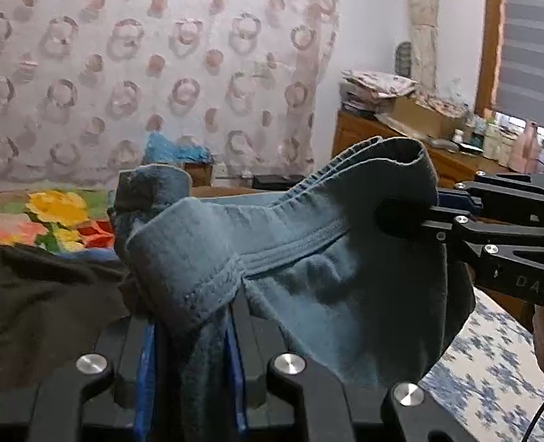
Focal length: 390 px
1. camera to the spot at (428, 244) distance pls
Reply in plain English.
The depth is 0.7 feet.
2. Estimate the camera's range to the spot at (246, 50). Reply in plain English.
Approximately 6.3 feet.
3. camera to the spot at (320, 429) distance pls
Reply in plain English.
The depth is 0.2 feet.
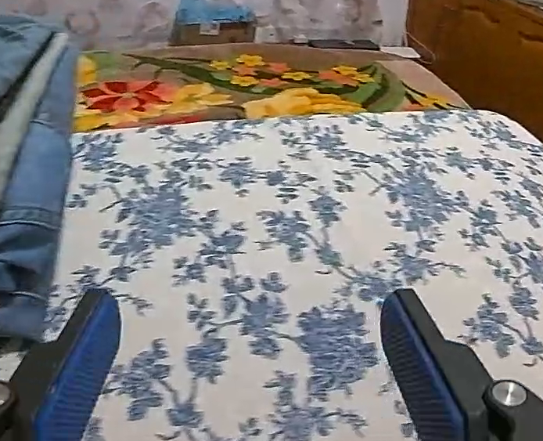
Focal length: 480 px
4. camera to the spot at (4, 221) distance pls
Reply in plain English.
The depth is 0.8 feet.
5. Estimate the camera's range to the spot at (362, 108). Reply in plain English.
Approximately 3.9 feet.
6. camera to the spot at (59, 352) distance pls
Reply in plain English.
The depth is 0.3 feet.
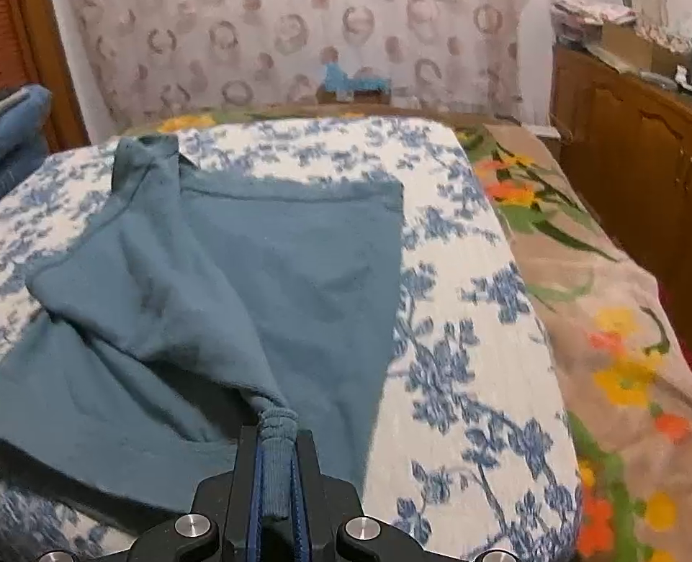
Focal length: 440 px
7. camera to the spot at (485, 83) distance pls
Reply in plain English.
The depth is 6.3 feet.
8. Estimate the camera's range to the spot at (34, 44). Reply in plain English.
Approximately 3.4 feet.
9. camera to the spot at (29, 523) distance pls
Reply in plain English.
The depth is 0.4 feet.
